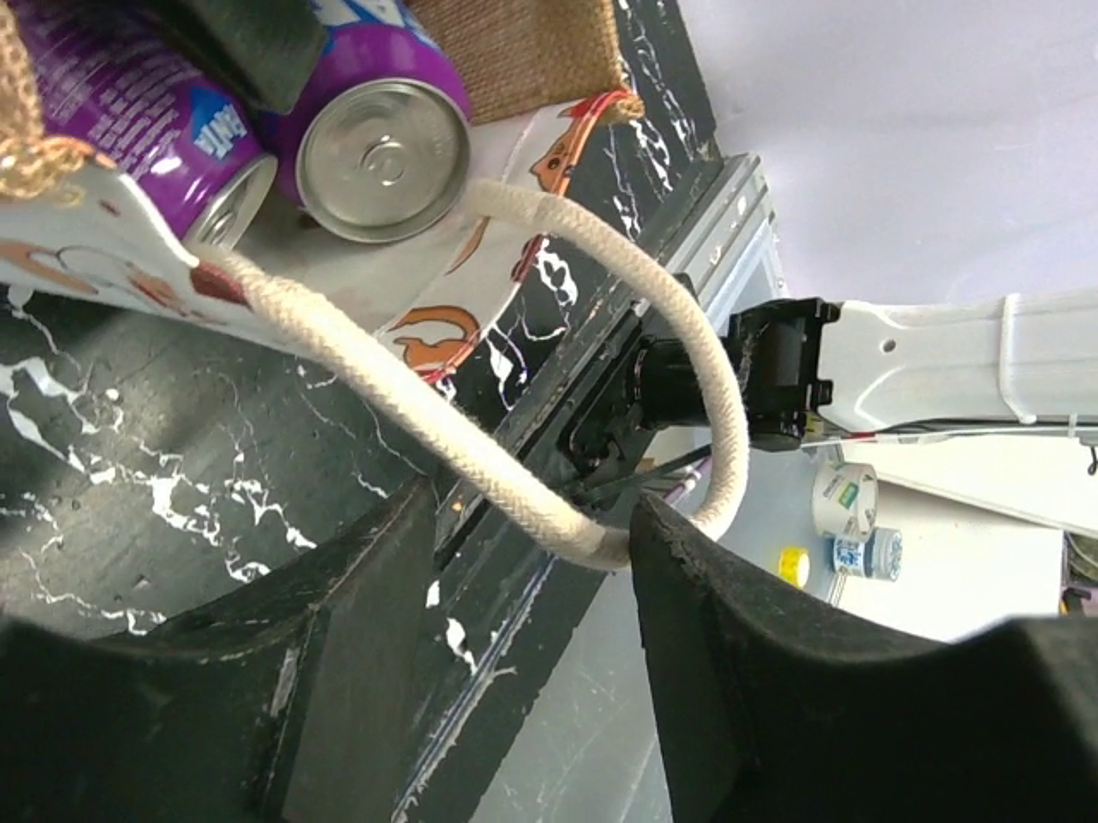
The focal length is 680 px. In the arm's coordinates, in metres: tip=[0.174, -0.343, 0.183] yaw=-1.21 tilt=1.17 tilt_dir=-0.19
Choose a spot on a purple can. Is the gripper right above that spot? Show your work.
Purple can: at (371, 144)
Where the gripper would land: (196, 472)
Gap right in the picture ≈ 0.002 m
Gap up in the picture ≈ 0.098 m
Picture right, in the arm's axes = (cos(yaw), sin(yaw)) = (cos(-1.21), sin(-1.21)) = (0.353, -0.936)
Picture up, in the arm's axes = (-sin(yaw), cos(yaw)) = (0.936, 0.353)
Move = gap right * picture right + gap up * picture up = 0.002 * (0.353, -0.936) + 0.098 * (0.936, 0.353) = (0.092, 0.033) m
Goal = tip + move = (0.174, -0.343) + (0.092, 0.033) = (0.266, -0.310) m
Distance to move = sqrt(0.092^2 + 0.033^2) = 0.098 m
Lined up (within 0.02 m)? 0.098 >= 0.02, so no
